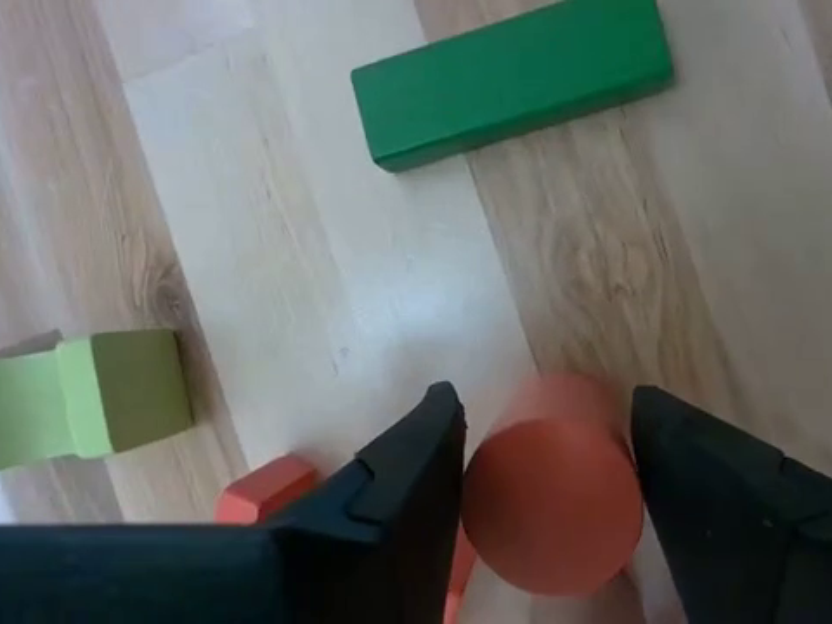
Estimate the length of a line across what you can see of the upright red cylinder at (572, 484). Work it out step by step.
True span ≈ 2.8 cm
Opposite edges: (465, 476), (640, 490)
Span in pixels = √((640 - 465)² + (490 - 476)²) = 176 px
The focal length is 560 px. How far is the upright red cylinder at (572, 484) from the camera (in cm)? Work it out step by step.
Depth = focal length × true span / span in pixels = 560 × 2.8 / 176 = 8.9 cm
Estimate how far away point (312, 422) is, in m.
0.156
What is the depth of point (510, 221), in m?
0.147
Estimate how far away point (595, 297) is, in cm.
14.5
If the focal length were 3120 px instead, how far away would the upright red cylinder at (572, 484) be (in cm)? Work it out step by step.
Depth = focal length × true span / span in pixels = 3120 × 2.8 / 176 = 49.6 cm
